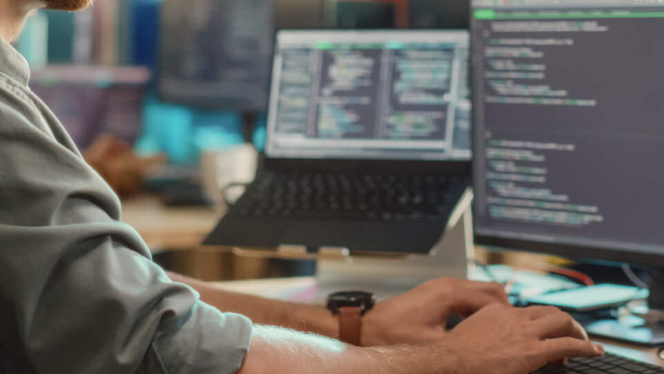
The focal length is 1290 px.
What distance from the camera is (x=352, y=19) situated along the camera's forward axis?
10.1 feet

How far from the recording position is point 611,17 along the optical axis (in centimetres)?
171

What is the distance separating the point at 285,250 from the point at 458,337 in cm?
68

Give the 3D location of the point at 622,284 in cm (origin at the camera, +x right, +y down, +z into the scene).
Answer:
(52, 17, 228)

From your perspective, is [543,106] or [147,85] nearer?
[543,106]

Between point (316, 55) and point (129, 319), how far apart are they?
115 cm

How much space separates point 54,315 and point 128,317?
0.06 m

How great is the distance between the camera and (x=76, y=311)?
3.76 feet

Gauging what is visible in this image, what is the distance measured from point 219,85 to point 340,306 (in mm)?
1941

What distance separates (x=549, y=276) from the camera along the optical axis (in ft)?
7.25

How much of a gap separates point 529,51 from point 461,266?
42 cm

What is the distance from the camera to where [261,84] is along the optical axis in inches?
139

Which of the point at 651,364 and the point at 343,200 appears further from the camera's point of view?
the point at 343,200

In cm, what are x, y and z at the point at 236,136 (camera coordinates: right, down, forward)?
(-35, -19, 477)

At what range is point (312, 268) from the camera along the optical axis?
3385mm

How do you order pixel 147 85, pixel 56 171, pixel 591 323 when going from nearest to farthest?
pixel 56 171 < pixel 591 323 < pixel 147 85

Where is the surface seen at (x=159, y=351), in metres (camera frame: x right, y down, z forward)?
(-0.15, 0.15, 1.18)

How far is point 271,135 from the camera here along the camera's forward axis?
7.49ft

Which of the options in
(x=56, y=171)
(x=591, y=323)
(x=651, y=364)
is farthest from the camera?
(x=591, y=323)

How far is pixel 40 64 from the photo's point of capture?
4.36m

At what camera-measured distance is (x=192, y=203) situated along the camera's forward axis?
329 centimetres

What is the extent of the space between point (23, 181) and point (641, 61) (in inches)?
34.4

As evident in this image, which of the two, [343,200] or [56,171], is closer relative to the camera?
[56,171]
